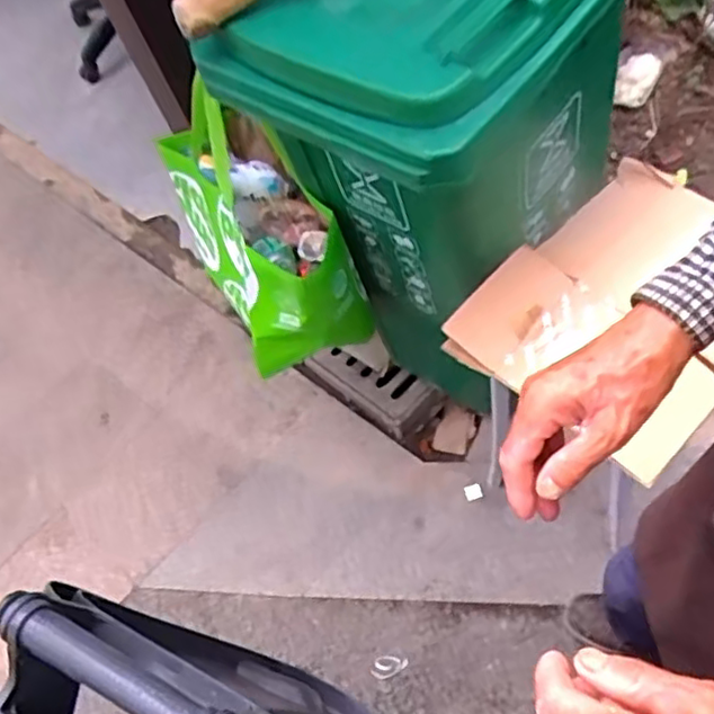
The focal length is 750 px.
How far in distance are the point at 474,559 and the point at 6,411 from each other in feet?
3.459

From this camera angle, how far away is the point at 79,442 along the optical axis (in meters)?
1.593

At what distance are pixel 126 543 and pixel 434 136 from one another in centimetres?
102.8

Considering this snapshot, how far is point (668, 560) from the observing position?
2.261 feet

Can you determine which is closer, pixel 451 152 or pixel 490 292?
pixel 451 152

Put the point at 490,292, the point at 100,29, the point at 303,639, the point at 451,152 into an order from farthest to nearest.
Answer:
the point at 100,29 → the point at 303,639 → the point at 490,292 → the point at 451,152

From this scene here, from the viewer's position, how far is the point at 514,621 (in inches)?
50.93

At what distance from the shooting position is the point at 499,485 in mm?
1450

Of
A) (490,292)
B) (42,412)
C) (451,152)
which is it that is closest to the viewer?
(451,152)

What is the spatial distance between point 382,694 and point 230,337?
0.848 meters

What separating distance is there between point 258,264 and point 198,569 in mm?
678

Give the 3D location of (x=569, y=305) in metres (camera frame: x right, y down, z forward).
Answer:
(0.301, -0.071, 1.061)

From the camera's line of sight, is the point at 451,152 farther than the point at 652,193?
No

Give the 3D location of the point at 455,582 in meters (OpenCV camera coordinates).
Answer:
(0.184, 0.422, 1.358)

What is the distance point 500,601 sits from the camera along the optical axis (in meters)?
1.332

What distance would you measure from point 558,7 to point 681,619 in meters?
0.694

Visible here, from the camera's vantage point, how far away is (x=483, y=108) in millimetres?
861

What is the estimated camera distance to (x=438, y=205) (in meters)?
1.072

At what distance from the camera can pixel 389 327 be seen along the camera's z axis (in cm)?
157.2

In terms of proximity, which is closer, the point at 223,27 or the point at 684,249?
the point at 223,27

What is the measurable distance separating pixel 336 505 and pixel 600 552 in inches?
20.35

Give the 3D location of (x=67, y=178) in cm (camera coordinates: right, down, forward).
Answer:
(-66.7, -40.7, 178.5)

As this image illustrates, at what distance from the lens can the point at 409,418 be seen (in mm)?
1595
